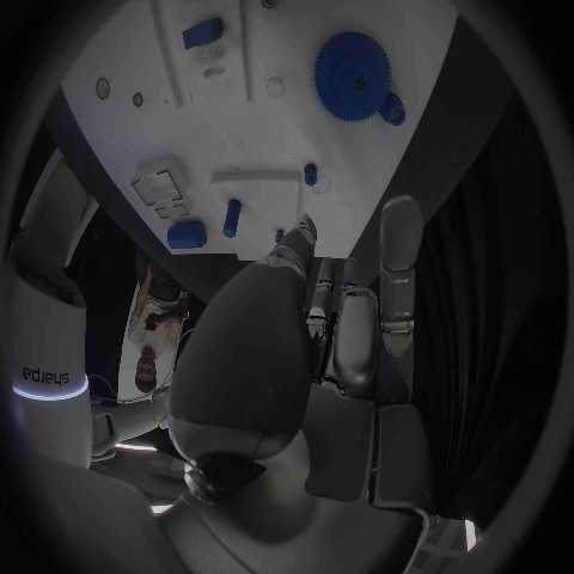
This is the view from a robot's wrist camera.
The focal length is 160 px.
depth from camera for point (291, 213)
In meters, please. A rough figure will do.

Point (291, 213) sits about 0.20 meters away.

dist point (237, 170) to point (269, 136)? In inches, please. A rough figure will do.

Best guess: 2 inches.

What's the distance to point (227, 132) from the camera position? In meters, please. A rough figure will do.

Around 0.13 meters.

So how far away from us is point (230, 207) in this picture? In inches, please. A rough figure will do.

About 7 inches from the camera.

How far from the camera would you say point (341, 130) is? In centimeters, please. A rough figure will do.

Approximately 13 centimeters.

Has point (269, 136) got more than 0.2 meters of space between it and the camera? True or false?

false

